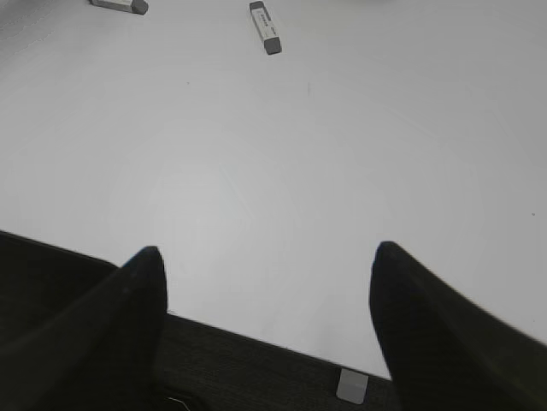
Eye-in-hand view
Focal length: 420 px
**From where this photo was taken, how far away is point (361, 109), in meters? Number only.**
0.39

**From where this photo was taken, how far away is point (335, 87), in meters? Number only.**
0.41

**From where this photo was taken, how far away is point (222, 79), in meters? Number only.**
0.41

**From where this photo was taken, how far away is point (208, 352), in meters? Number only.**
0.91

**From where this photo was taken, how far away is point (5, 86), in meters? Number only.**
0.40

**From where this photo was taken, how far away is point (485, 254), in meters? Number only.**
0.33

